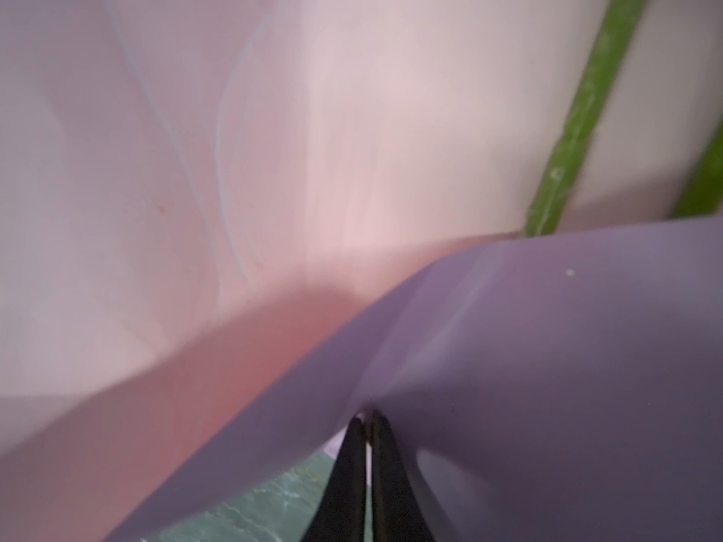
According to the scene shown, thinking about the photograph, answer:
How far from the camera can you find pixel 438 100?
2.44 inches

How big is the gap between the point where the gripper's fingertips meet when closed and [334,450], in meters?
0.019

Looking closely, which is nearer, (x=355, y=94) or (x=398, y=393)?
(x=355, y=94)

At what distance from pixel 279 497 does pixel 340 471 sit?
0.248 ft

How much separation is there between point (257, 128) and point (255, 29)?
0.066 ft

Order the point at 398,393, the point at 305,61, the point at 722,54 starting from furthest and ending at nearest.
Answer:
the point at 398,393
the point at 305,61
the point at 722,54

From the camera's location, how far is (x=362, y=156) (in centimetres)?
7.1

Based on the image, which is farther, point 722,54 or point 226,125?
point 226,125

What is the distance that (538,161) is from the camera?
0.194 feet

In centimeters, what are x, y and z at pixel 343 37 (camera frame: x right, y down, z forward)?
(-0.4, -4.7, 6.4)

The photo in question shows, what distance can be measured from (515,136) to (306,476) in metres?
0.125

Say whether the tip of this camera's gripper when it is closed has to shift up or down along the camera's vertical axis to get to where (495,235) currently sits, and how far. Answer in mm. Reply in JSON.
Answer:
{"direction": "up", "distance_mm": 55}

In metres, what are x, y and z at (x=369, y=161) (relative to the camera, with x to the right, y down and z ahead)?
(0.002, -0.024, 0.071)

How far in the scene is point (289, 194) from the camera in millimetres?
80

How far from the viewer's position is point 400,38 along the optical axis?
0.199 ft

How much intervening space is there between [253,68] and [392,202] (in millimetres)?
46

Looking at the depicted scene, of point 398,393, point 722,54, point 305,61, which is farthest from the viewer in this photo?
point 398,393

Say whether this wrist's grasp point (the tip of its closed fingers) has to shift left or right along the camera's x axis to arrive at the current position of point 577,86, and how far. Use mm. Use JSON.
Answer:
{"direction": "right", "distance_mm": 39}

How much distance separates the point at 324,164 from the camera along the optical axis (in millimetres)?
75

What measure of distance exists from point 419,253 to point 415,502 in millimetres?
49

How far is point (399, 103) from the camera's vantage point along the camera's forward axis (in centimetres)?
6.4

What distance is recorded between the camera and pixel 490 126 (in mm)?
60

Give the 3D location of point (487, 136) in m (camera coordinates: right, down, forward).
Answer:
(0.026, -0.026, 0.061)

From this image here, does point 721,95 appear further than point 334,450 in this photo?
No

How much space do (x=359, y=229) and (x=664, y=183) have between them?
0.060 metres

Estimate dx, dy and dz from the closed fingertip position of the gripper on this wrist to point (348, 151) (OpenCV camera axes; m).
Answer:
(-0.004, -0.074, -0.024)

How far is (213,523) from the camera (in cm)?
15.5
